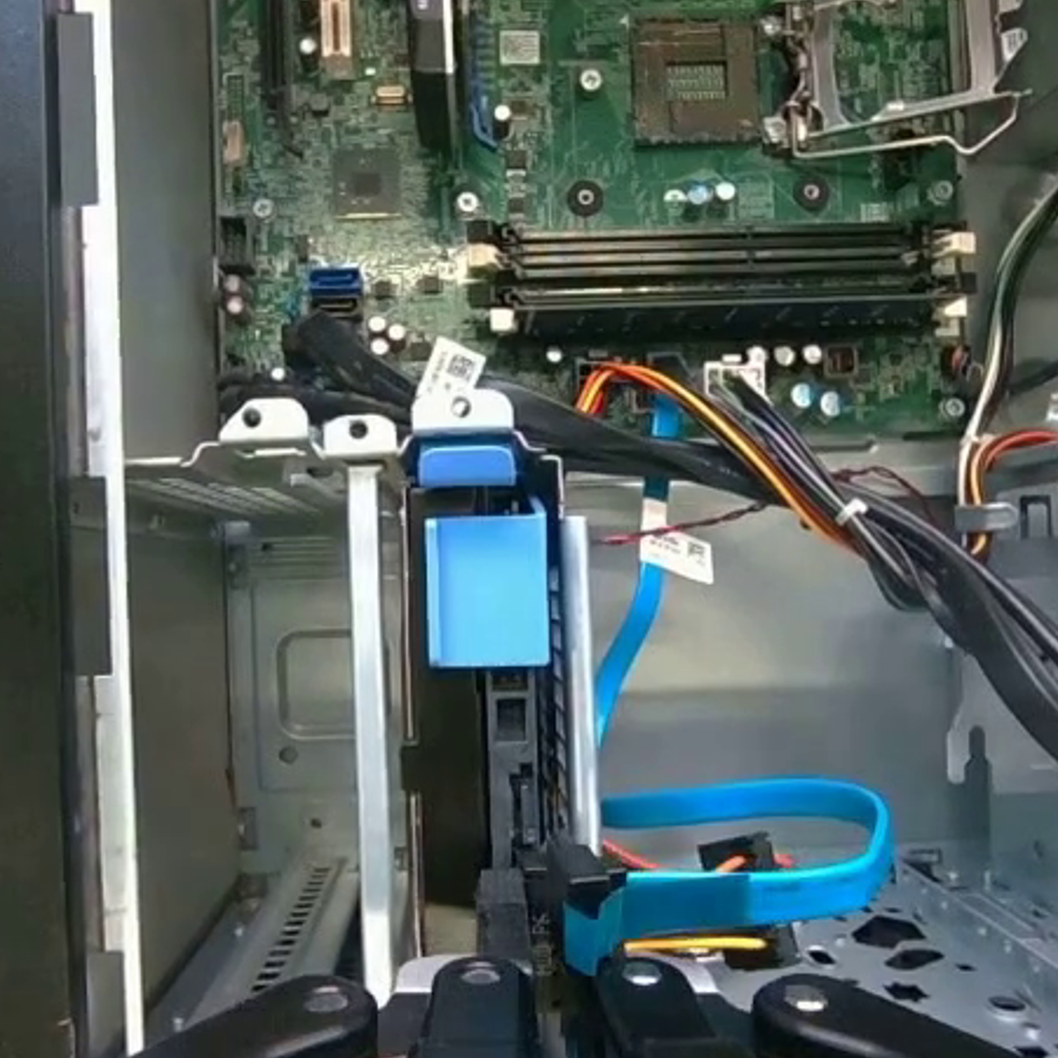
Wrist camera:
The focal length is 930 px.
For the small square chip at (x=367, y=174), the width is 2.2 cm.
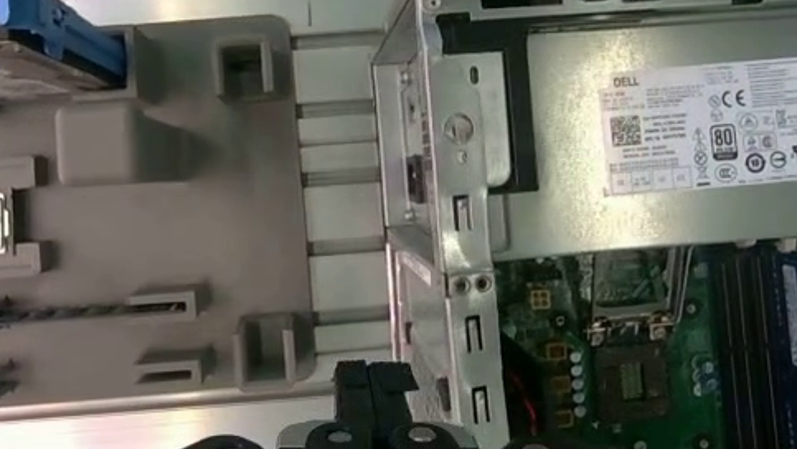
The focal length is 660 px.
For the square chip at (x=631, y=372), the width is 4.1 cm.
